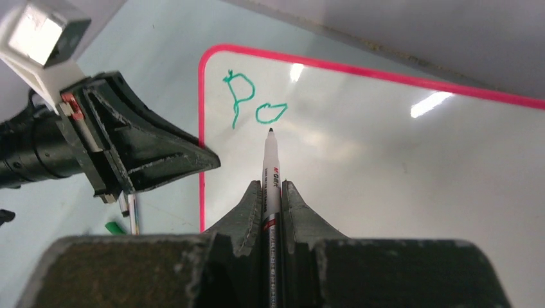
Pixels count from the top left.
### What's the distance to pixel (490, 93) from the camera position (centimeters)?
18.7 centimeters

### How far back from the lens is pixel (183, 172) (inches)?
10.4 inches

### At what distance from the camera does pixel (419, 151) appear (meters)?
0.215 meters

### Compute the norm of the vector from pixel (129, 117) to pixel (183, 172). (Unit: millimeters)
68 millimeters

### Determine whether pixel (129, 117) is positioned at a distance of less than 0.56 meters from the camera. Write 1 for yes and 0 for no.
1

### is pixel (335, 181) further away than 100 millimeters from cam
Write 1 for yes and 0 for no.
1

